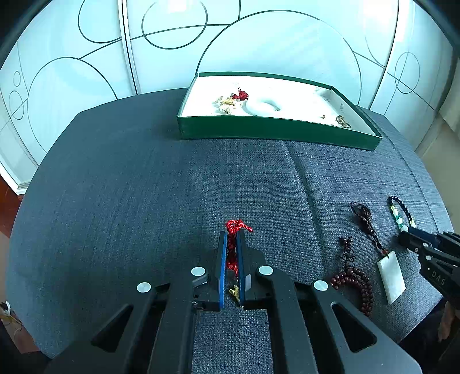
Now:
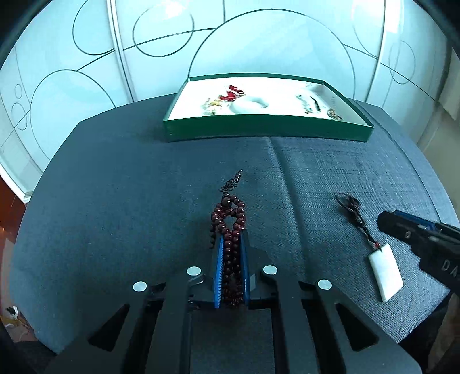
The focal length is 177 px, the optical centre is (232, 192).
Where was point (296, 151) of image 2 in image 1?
[311, 158]
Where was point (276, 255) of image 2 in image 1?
[298, 262]
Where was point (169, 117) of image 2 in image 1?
[182, 113]
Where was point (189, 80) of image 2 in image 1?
[198, 75]
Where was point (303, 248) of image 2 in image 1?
[323, 255]
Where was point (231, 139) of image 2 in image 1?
[247, 141]
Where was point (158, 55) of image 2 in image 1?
[167, 47]
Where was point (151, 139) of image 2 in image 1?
[161, 135]
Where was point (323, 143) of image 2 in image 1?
[335, 151]
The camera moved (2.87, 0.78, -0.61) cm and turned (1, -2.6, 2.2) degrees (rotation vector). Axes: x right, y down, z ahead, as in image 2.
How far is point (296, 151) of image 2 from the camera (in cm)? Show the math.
In image 1: (311, 158)
Lens distortion: too large to triangulate
Estimated depth ≈ 21.4 cm
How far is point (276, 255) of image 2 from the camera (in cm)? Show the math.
In image 1: (298, 262)
Lens distortion: too large to triangulate
Estimated depth ≈ 13.7 cm
